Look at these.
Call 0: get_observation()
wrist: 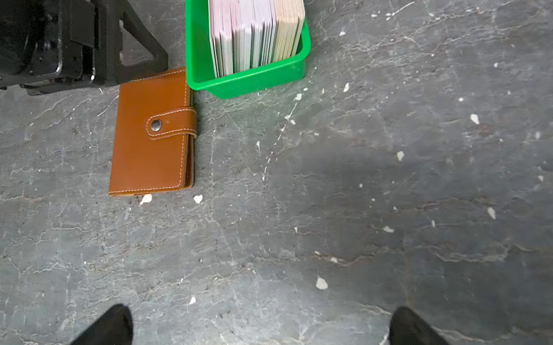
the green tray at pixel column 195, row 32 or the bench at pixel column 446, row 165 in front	The bench.
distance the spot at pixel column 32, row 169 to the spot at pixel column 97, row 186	10 centimeters.
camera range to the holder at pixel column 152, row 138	24 centimeters.
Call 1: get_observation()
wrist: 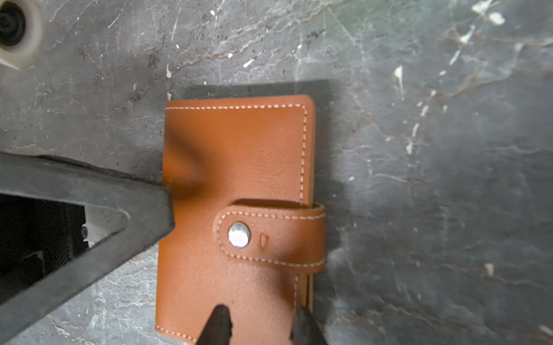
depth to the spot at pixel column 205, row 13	15 centimeters.
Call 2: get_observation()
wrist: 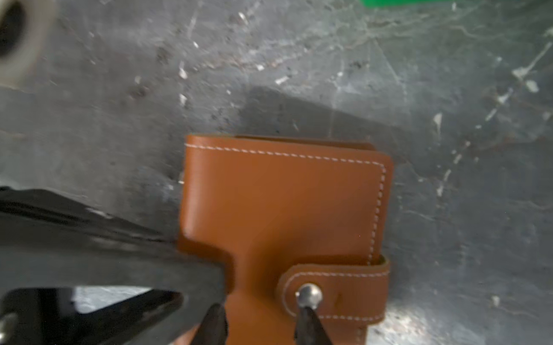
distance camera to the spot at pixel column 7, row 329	8 centimeters.
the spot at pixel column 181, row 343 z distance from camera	11 centimeters.
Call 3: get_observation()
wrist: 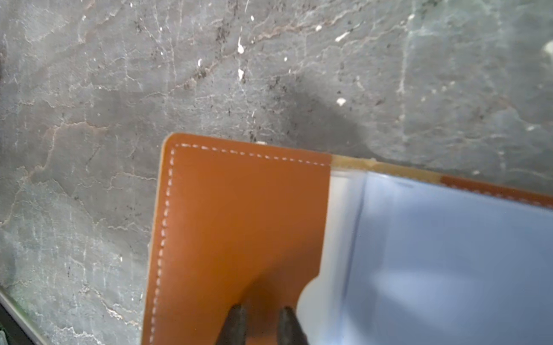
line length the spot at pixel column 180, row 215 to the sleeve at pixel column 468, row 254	9 centimeters.
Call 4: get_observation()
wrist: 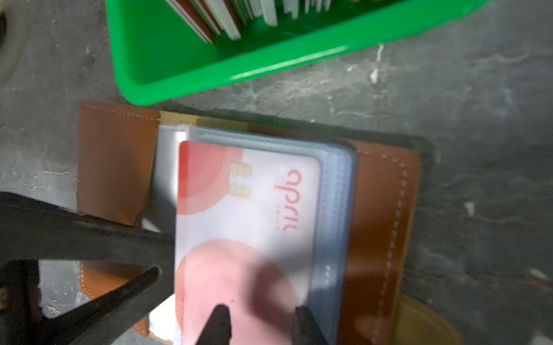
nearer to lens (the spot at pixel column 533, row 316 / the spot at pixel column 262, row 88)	The spot at pixel column 533, row 316.
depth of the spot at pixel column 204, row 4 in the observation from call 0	24 centimeters.
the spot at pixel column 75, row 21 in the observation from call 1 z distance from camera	20 centimeters.
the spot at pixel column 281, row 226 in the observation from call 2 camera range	10 centimeters.
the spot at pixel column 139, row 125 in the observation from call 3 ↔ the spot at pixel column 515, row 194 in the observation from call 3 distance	19 centimeters.
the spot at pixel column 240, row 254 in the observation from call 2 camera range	10 centimeters.
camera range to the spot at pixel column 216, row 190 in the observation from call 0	23 centimeters.
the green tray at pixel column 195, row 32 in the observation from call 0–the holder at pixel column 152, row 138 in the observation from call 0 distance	9 centimeters.
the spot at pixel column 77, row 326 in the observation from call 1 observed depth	20 centimeters.
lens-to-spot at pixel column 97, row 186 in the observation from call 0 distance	27 centimeters.
